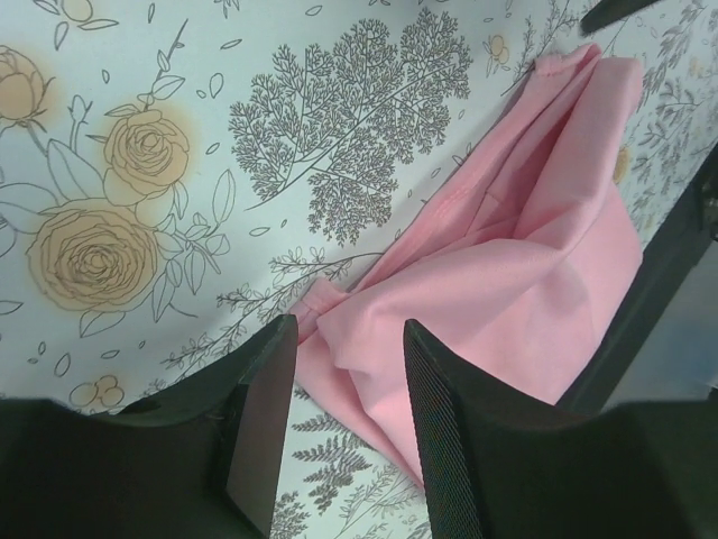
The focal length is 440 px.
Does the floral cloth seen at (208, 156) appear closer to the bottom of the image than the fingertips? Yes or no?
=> no
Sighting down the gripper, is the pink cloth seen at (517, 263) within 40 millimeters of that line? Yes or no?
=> no
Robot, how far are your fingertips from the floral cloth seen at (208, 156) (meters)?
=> 0.080 meters
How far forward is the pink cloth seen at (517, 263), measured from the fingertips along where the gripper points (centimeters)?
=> 4.1 centimeters
